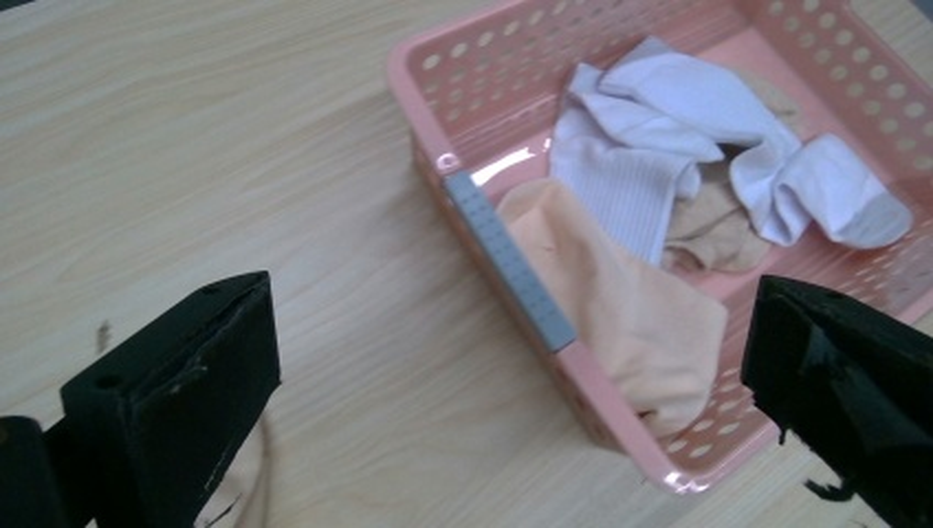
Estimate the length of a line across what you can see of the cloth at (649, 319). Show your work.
Actual size ≈ 13.5 cm
Edge pixels: (545, 181), (708, 397)
Size in pixels = √((708 - 545)² + (397 - 181)²) = 271 px
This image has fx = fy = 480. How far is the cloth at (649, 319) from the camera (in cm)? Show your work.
Distance = focal length · actual size / size in pixels = 480 · 13.5 / 271 = 23.9 cm
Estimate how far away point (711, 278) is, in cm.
27.5
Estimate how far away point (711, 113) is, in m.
0.28
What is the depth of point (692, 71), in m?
0.30
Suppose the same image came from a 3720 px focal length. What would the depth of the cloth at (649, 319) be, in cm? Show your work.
Distance = focal length · actual size / size in pixels = 3720 · 13.5 / 271 = 185.3 cm
